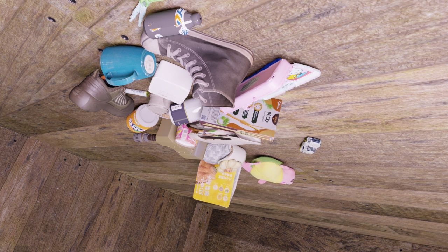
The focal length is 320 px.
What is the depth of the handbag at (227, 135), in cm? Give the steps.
Opposite edges: (187, 124), (259, 144)
Actual size parallel to the image plane: about 21.3 cm
Apparent size = sqrt((259 - 187)^2 + (144 - 124)^2) = 75 px
Distance from the camera = focal length * actual size / apparent size = 320 * 21.3 / 75 = 90.9 cm
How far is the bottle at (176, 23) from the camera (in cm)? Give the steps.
Opposite edges: (143, 27), (201, 18)
Actual size parallel to the image plane: about 10.7 cm
Apparent size = sqrt((201 - 143)^2 + (27 - 18)^2) = 59 px
Distance from the camera = focal length * actual size / apparent size = 320 * 10.7 / 59 = 58.0 cm
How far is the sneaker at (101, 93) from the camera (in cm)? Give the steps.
Opposite edges: (81, 82), (128, 114)
Actual size parallel to the image plane: about 16.0 cm
Apparent size = sqrt((128 - 81)^2 + (114 - 82)^2) = 57 px
Distance from the camera = focal length * actual size / apparent size = 320 * 16.0 / 57 = 89.8 cm
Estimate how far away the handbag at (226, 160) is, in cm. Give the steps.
Opposite edges: (201, 160), (245, 160)
Actual size parallel to the image plane: about 16.7 cm
Apparent size = 245 - 201 = 44 px
Distance from the camera = focal length * actual size / apparent size = 320 * 16.7 / 44 = 121.5 cm
